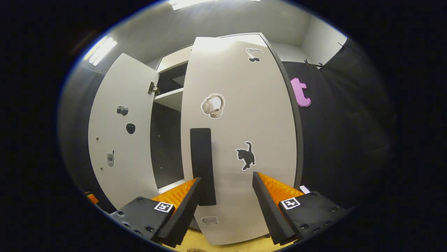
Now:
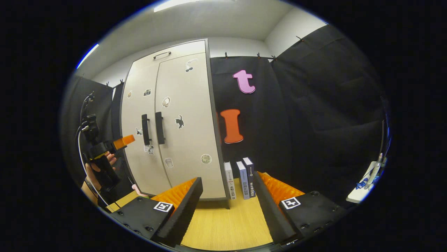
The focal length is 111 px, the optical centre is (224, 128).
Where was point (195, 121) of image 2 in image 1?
[272, 154]
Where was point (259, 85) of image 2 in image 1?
[313, 97]
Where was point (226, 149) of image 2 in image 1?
hidden
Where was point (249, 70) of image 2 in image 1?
[302, 79]
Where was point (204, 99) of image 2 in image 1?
[286, 116]
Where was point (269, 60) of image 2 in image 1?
[318, 68]
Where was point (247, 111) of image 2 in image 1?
[305, 129]
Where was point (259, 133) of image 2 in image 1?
[314, 156]
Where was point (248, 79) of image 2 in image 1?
[303, 89]
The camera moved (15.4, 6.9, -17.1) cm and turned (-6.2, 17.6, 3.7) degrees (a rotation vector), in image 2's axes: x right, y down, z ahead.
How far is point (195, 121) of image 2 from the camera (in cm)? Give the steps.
Same point in image 1: (272, 154)
Lens distortion: too large to triangulate
Depth ≈ 43.5 cm
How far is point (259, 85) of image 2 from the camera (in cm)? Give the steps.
Same point in image 1: (313, 97)
Lens distortion: too large to triangulate
Depth ≈ 102.7 cm
